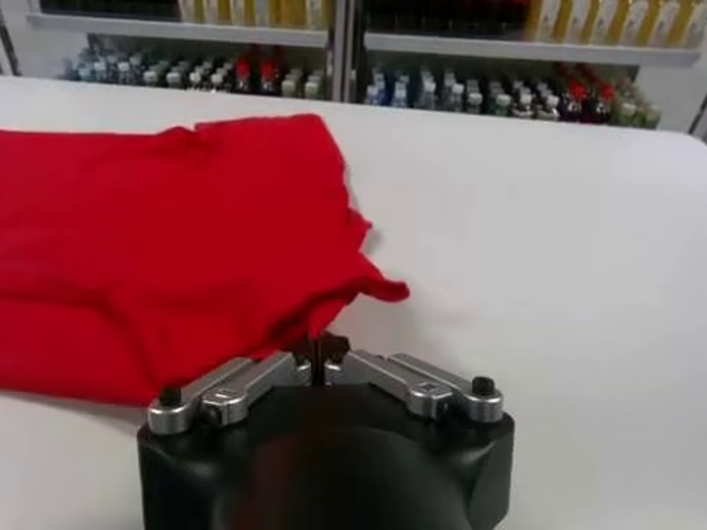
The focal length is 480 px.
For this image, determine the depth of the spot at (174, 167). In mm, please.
Close to 448 millimeters.
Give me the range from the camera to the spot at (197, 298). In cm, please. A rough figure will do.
Approximately 31 centimeters.
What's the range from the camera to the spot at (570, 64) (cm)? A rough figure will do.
Estimated at 155 centimeters.
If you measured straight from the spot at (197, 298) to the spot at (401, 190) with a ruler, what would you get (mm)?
Just about 232 millimeters.
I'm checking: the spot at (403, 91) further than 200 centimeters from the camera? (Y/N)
N.
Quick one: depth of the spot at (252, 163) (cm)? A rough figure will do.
Its depth is about 46 centimeters.
